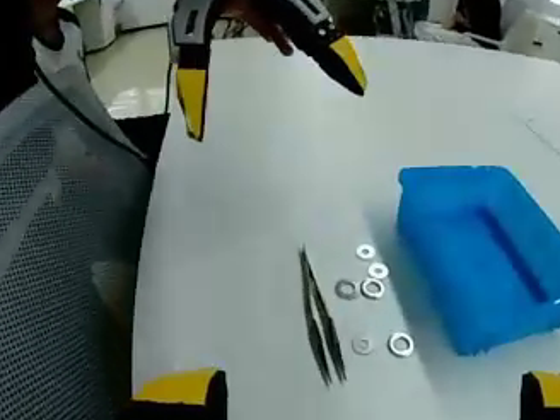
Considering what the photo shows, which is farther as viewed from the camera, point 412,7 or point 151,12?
point 151,12

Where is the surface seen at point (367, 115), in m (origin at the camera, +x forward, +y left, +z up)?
(0.500, -0.123, 0.138)

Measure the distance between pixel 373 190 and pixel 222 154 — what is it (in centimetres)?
18.2

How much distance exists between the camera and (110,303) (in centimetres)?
27.3

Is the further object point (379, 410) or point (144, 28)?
point (144, 28)

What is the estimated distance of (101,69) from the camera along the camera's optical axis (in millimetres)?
3078

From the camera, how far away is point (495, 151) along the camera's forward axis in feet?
1.41

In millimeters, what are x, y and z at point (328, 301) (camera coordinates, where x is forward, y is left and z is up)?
(265, -35, -69)

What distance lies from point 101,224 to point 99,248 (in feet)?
0.07

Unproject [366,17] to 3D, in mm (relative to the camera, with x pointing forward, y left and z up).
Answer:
(2181, -517, 1323)

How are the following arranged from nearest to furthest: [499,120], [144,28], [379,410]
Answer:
[379,410], [499,120], [144,28]

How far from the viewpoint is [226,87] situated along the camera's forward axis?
1.918 feet

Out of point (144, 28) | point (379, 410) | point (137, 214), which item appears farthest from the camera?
point (144, 28)

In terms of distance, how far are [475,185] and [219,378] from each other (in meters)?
0.31

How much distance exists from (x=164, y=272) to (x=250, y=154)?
0.19 metres

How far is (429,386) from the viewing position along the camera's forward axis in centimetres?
20.5

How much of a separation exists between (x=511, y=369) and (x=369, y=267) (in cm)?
14.1

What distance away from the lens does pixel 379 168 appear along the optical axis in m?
0.40

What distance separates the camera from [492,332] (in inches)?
7.26

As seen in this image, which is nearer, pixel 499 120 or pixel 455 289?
pixel 455 289

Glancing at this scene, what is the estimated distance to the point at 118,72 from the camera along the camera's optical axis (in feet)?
9.65

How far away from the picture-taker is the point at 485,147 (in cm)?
43.7

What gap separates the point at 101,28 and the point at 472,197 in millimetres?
4384
